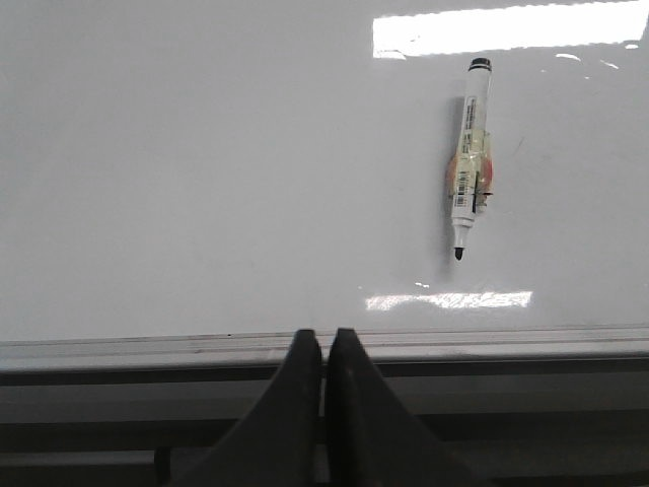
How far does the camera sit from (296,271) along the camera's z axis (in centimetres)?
33.3

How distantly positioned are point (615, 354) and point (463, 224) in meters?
0.125

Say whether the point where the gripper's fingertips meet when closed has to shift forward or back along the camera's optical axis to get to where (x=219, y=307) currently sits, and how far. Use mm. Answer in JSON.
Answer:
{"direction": "forward", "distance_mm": 211}

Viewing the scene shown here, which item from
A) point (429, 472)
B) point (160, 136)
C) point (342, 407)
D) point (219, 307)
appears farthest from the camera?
point (160, 136)

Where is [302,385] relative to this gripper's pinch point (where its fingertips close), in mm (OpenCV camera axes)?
(-3, -5, -30)

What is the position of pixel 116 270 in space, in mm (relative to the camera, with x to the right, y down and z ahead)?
(-139, 31, 334)

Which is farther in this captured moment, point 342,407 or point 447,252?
point 447,252

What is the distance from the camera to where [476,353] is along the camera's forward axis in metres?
0.320

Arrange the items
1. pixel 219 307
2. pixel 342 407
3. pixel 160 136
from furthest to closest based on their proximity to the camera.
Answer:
pixel 160 136 > pixel 219 307 > pixel 342 407

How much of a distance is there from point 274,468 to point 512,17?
39.4 cm

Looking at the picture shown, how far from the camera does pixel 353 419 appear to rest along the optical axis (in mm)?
78

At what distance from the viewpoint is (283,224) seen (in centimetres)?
34.1

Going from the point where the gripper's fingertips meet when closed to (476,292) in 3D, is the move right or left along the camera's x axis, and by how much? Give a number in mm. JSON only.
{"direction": "right", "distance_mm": 100}

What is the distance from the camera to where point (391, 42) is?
0.375 m

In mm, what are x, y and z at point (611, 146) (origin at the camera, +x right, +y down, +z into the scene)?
(200, -53, 352)

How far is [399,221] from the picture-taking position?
1.119 ft

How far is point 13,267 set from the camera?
33.4 centimetres

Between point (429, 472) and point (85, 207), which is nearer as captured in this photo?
point (429, 472)

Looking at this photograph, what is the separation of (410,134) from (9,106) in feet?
0.949

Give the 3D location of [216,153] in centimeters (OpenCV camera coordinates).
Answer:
(-7.7, -4.9, 35.5)

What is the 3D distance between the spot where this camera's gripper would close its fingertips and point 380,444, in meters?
0.046

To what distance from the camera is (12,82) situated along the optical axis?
369mm

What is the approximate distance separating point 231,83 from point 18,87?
155 millimetres

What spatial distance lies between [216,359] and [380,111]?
0.671ft

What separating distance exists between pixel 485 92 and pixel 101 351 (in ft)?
0.991

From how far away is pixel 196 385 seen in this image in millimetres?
325
